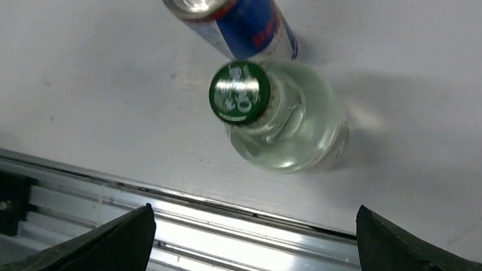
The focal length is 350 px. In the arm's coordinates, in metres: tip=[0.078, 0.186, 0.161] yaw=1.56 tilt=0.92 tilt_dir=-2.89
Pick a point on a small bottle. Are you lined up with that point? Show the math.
Small bottle: pixel (286, 126)
Going straight down, the gripper lands at: (322, 196)
Offset right in the picture ≈ 0.010 m, ignoring height (the point only appears left of the landing spot because of the viewpoint)
Offset up in the picture ≈ 0.040 m
Picture right, in the arm's axes = (cos(yaw), sin(yaw)) = (cos(1.56), sin(1.56)) = (0.011, 1.000)
Picture up, in the arm's axes = (-sin(yaw), cos(yaw)) = (-1.000, 0.011)
Move = offset right × picture right + offset up × picture up = 0.010 × (0.011, 1.000) + 0.040 × (-1.000, 0.011) = (-0.040, 0.010) m
Goal = tip + move = (0.078, 0.186) + (-0.040, 0.010) = (0.038, 0.196) m
Distance to move = √((-0.040)² + 0.010²) = 0.041 m
Lined up (within 0.02 m)? 0.041 ≥ 0.02, so no
